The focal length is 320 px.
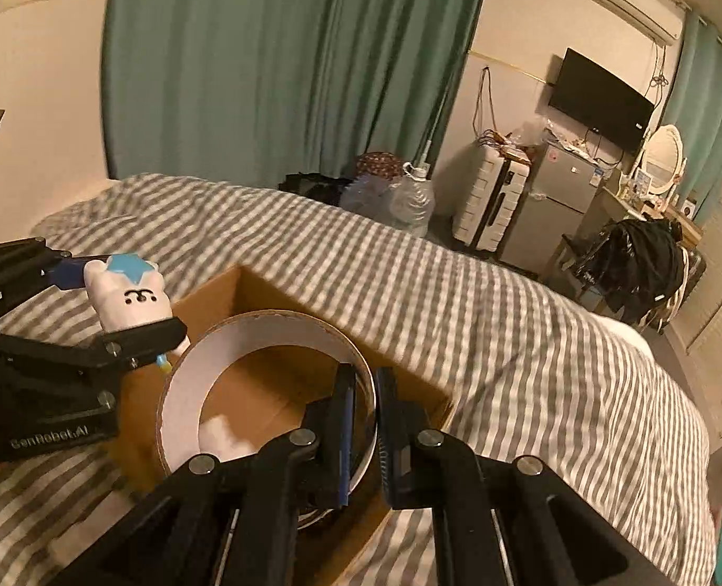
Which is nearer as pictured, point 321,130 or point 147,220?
point 147,220

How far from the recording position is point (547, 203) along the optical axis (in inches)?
60.73

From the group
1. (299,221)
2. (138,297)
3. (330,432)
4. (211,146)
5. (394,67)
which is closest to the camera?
(330,432)

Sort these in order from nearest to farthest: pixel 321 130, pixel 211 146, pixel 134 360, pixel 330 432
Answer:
pixel 330 432 → pixel 134 360 → pixel 211 146 → pixel 321 130

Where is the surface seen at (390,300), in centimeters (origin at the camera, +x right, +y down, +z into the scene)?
(3.6, 0.9, 40.2)

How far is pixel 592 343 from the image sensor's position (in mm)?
323

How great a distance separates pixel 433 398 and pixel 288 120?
1921 millimetres

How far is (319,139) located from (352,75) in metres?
0.506

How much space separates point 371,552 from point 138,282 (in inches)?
10.01

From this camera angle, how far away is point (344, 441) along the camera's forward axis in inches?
3.14

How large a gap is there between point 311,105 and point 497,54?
4.071ft

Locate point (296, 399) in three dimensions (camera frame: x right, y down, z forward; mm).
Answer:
(-57, 93, 270)

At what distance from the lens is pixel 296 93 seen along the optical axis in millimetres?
1670

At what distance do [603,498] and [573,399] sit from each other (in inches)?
4.82

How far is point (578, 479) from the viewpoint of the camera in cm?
21.7

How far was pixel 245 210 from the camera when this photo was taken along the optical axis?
0.446 m

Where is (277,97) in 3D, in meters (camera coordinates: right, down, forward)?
(-0.444, -1.036, 1.463)

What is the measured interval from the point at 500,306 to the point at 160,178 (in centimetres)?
50.3

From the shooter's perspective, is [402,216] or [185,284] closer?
[185,284]

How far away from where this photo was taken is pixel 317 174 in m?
2.188

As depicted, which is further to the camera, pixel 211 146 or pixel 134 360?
pixel 211 146

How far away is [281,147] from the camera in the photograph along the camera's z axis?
1768 mm

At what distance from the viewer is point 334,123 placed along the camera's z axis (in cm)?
197.0
